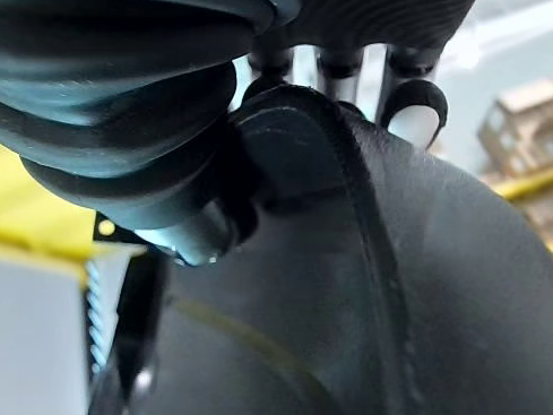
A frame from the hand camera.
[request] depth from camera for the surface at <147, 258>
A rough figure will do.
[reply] 10 cm
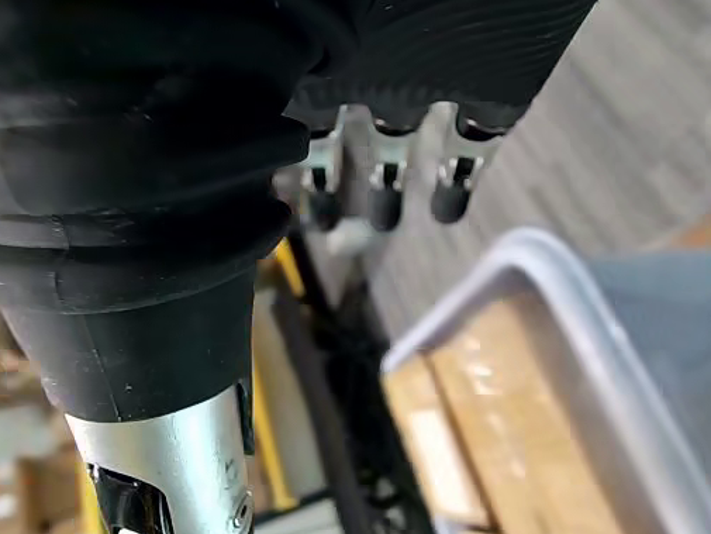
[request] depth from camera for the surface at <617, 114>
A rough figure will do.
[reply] 76 cm
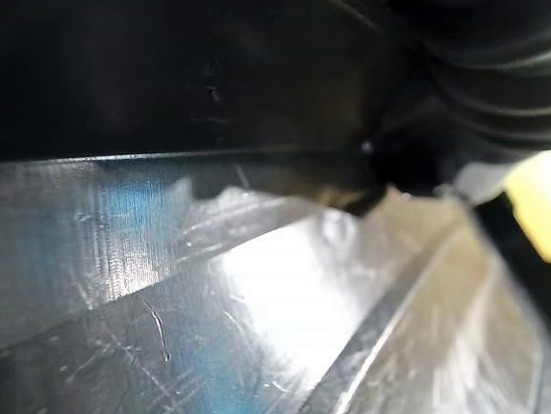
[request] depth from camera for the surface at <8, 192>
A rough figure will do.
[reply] 9 cm
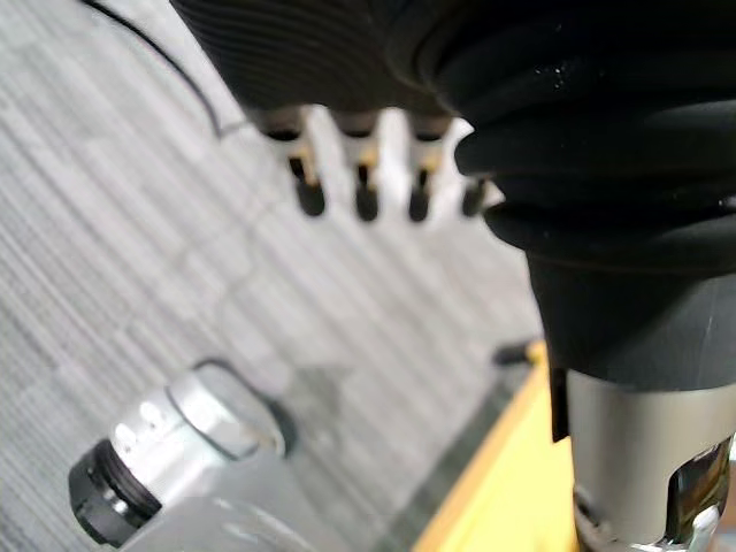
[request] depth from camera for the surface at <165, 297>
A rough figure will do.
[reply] 52 cm
